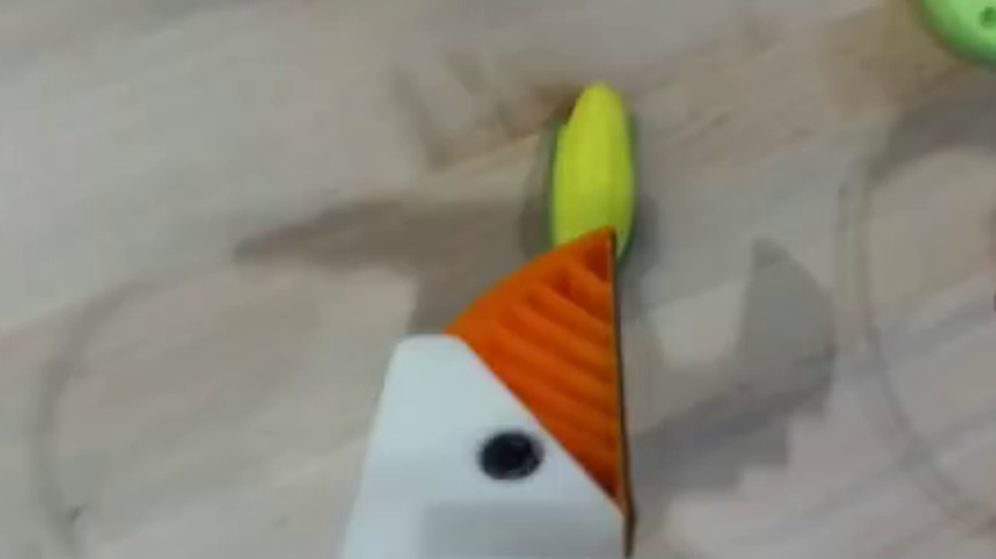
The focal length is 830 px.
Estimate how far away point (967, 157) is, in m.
0.408
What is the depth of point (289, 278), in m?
0.338
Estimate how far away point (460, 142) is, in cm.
36.0
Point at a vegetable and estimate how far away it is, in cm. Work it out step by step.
Position in the image: (594, 169)
Edge pixels: (549, 170), (635, 170)
Size in pixels = 635 - 549 = 86 px
Physical size: about 3.6 cm
Depth = focal length * physical size / size in pixels = 830 * 3.6 / 86 = 34.7 cm
